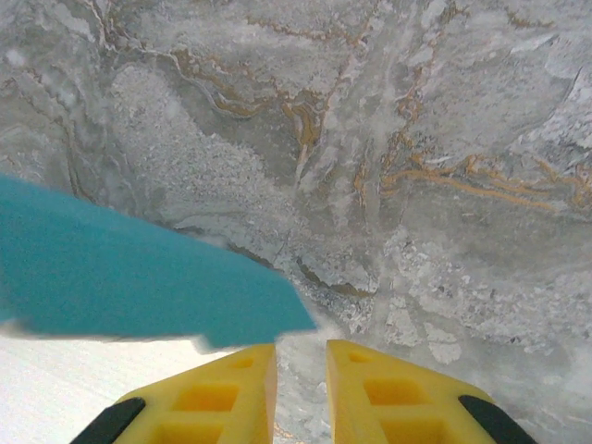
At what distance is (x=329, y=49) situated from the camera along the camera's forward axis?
0.184 metres

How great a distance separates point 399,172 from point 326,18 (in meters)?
0.094

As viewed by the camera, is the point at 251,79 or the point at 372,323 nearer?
the point at 372,323

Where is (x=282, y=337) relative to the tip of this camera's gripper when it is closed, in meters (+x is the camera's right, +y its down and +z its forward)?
(-0.008, 0.019, 0.079)

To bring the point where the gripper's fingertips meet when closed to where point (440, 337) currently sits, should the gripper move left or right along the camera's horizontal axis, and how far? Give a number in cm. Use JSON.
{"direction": "right", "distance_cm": 5.6}

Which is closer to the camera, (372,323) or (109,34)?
(372,323)

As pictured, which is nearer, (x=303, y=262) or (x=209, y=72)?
(x=303, y=262)

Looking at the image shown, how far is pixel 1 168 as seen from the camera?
0.965 ft

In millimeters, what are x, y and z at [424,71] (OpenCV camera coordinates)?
(57, -68, 162)

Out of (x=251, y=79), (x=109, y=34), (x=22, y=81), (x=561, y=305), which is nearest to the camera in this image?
(x=561, y=305)

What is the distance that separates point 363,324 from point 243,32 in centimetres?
17.4

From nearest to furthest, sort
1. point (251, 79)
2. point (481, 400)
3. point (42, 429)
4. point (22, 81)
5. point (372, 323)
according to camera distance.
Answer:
point (481, 400) < point (372, 323) < point (251, 79) < point (42, 429) < point (22, 81)

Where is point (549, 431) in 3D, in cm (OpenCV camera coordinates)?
(8.9, 7.3, 12.6)

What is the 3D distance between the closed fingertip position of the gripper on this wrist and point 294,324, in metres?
0.073

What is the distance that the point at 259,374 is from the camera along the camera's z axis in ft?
0.241

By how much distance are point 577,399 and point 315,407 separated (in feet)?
0.322

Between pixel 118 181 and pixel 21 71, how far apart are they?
16.9 cm

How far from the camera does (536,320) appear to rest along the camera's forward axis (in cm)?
13.2

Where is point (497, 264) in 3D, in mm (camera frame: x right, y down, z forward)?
(78, 16, 140)

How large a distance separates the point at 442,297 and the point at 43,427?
258 mm

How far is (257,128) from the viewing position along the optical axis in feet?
0.640

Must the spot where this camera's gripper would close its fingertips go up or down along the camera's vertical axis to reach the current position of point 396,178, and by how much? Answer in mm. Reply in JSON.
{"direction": "up", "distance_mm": 55}

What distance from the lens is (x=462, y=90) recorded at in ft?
0.505

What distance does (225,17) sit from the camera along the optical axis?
0.711 ft

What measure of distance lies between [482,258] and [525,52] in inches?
3.40

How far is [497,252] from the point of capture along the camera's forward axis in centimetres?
14.0

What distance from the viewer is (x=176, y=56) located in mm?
229
